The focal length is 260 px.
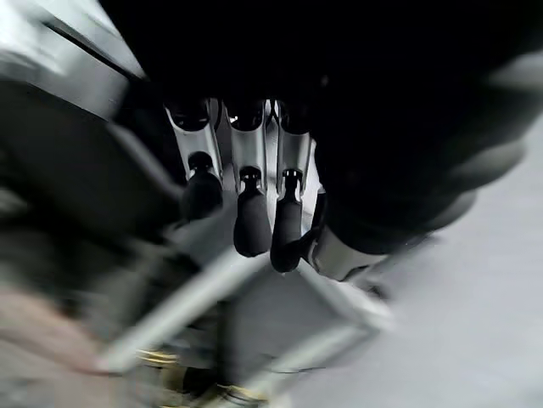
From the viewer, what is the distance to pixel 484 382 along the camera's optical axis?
21.39 inches

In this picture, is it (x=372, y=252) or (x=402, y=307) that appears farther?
(x=402, y=307)

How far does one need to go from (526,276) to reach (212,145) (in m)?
0.84

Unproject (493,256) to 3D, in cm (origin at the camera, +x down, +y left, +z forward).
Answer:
(9.7, -59.1, 73.2)

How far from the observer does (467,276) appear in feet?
2.41

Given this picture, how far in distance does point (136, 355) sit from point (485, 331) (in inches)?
34.32

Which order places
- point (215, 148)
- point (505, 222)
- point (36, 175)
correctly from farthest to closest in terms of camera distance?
point (505, 222), point (36, 175), point (215, 148)

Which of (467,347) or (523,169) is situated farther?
(523,169)

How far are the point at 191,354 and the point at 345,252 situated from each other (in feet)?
3.03

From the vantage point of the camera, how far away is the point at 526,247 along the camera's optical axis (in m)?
0.69

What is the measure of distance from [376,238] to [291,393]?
34.80 inches

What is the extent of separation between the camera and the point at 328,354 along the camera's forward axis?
740 millimetres

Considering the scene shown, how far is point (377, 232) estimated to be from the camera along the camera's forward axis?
0.235ft

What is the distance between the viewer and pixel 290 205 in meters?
0.14

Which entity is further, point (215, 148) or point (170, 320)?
point (170, 320)

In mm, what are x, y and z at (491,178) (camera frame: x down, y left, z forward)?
(-9, -42, 53)

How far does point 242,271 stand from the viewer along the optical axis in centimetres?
63.9

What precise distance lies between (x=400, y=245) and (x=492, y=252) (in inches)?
34.53

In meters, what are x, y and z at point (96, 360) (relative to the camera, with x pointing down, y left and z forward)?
(0.358, 0.467, 0.681)

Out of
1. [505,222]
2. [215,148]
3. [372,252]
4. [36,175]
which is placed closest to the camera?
[372,252]

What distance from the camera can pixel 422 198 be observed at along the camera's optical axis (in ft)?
0.19

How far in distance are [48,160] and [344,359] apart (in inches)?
35.49

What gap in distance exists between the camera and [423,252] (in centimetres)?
88.5
